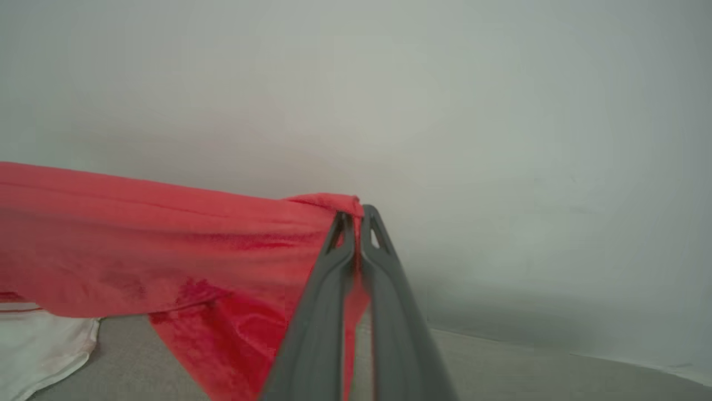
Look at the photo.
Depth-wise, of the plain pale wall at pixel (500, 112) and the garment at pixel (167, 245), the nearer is the garment.
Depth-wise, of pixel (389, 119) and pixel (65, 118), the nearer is pixel (389, 119).
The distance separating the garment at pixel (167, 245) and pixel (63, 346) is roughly 17.6 centimetres.
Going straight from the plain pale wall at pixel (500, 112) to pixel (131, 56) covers 30.1 centimetres.
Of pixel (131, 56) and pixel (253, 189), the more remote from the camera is pixel (253, 189).
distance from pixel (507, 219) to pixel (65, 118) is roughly 47.7 centimetres
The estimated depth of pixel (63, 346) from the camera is 22.0 centimetres.
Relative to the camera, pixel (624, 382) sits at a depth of 23.9 centimetres.
